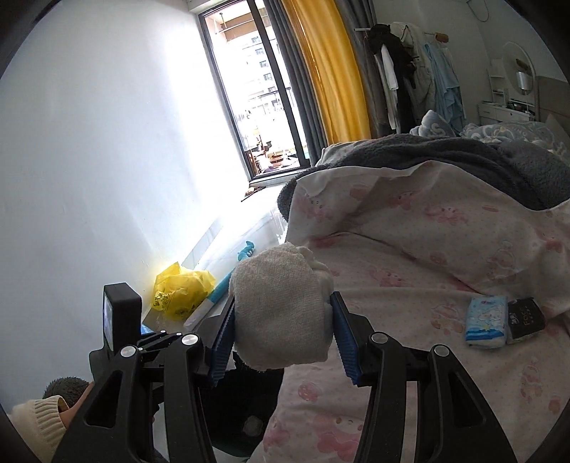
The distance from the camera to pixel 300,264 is 119 mm.
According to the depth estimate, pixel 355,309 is 259 mm from the camera.
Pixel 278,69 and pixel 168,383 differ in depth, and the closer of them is pixel 168,383.
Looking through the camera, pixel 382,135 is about 1634 mm away.
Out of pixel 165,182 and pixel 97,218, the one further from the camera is pixel 165,182.
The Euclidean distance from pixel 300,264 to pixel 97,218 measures 1027 mm.
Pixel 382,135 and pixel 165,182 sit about 1761 mm from each other.
